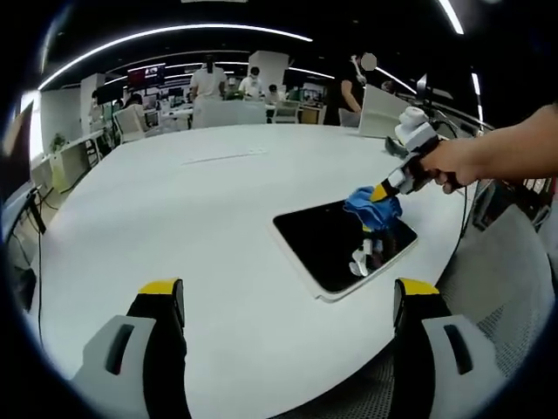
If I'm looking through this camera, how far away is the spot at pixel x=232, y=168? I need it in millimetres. 495 mm
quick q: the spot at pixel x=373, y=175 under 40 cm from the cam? no
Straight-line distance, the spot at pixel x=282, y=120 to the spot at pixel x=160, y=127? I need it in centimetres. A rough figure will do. 208 cm
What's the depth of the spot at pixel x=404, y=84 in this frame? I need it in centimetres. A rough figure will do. 348 cm
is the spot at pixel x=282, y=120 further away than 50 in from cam yes
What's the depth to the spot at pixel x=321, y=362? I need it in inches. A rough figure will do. 5 in
